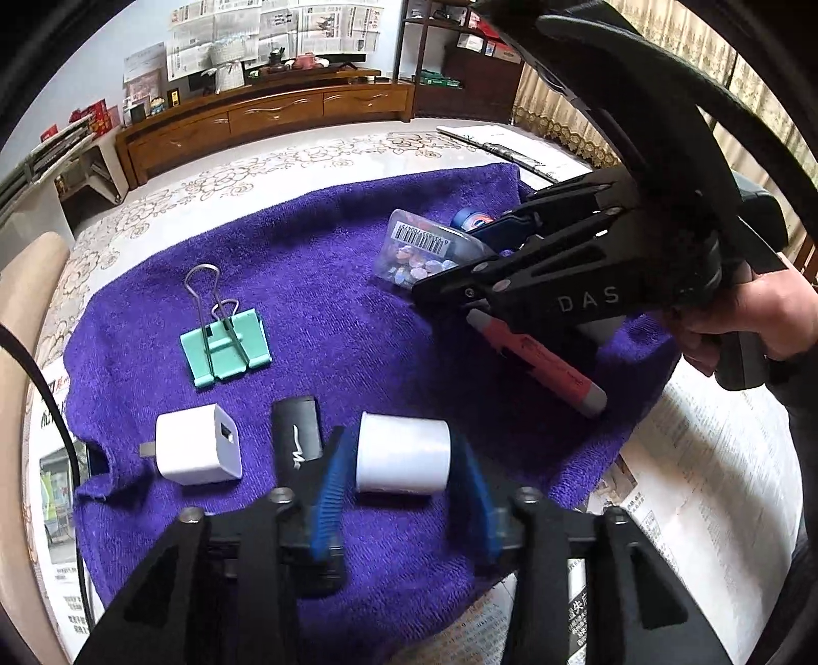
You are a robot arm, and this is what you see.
### Answer down or up: on screen, which way is the white cylinder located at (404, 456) from the purple towel located at (347, 342)?
down

### how far and which way, in camera directions (left/right, up/down, forward/back), is the purple towel located at (347, 342) from the small white plug located at (194, 448)?
4.6 cm to the right, 3.9 cm up and 6.1 cm forward

### When the purple towel located at (347, 342) is moved over to the white cylinder, does it end up farther from the camera or closer to it?
closer

